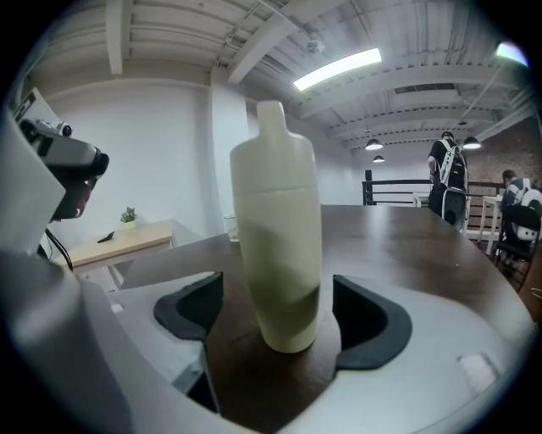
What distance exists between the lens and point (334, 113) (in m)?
2.670

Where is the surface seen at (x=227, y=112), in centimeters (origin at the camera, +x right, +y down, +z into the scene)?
(-60.3, -128.2, 131.5)

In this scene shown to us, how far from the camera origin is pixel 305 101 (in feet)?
7.379

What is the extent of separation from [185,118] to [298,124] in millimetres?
2297

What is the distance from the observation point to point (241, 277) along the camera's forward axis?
0.748ft

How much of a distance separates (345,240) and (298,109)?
3280mm

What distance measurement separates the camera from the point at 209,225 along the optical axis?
1547mm

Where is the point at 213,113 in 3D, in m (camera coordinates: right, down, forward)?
(-0.730, -1.197, 1.208)

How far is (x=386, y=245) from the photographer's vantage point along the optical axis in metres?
0.261

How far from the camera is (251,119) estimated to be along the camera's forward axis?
70.44 inches

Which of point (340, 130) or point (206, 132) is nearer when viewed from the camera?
point (206, 132)

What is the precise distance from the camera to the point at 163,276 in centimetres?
21.8

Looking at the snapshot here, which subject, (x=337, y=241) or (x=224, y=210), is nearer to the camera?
(x=337, y=241)

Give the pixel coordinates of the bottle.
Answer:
(279, 230)

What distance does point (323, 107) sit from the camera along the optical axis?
2.095m

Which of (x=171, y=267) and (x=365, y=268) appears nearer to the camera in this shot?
(x=365, y=268)

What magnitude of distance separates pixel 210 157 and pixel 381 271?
1753mm

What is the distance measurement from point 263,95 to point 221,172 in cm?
175.5
